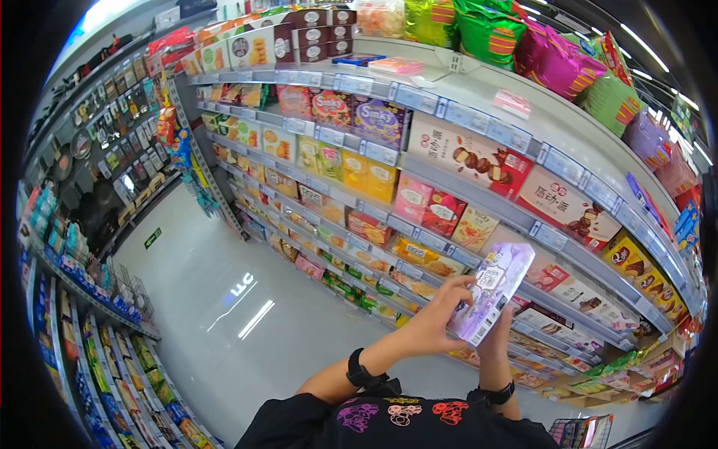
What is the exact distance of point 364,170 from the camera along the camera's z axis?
648 millimetres

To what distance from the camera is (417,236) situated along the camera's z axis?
2.082 ft

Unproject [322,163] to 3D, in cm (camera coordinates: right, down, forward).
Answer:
(-14.8, -20.1, 74.0)

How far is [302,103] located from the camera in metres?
0.563

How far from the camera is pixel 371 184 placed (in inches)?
26.02

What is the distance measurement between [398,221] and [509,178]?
33.7 centimetres

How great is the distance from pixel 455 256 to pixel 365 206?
299 mm

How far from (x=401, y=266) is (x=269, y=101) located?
80.0 cm

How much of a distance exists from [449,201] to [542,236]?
23.4 centimetres

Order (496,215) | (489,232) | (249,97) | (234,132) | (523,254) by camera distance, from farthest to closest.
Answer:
1. (234,132)
2. (249,97)
3. (489,232)
4. (496,215)
5. (523,254)

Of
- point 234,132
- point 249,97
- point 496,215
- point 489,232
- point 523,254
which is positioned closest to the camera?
point 523,254

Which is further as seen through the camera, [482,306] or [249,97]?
[249,97]

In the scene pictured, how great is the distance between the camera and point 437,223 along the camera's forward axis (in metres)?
0.576

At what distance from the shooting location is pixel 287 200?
3.248 ft

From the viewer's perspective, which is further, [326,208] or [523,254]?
[326,208]

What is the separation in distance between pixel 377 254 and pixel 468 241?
1.198 feet

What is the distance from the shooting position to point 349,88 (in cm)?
41.5

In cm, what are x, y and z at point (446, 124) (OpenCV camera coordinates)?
(15.0, -18.7, 39.0)

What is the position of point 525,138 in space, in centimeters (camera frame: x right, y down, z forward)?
(26.0, -14.1, 29.5)

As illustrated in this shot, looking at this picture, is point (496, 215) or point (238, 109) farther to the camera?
point (238, 109)

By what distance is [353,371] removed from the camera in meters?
0.305

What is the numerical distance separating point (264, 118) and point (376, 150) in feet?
1.430

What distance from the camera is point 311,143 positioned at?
2.235 ft
